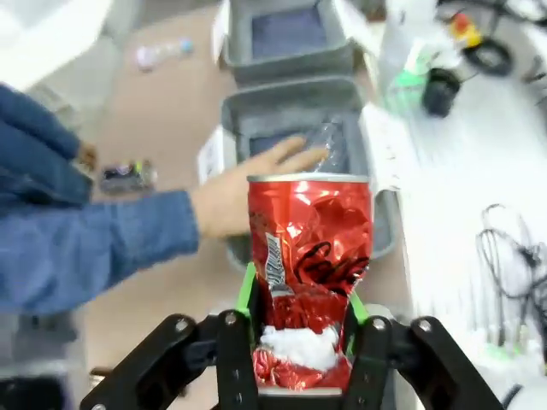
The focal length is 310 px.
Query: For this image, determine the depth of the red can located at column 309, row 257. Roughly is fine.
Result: about 0.11 metres
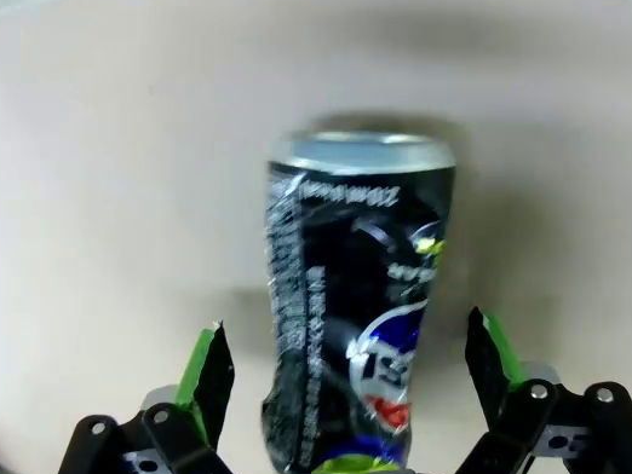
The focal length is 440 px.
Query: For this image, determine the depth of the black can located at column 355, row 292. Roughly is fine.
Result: about 0.11 metres
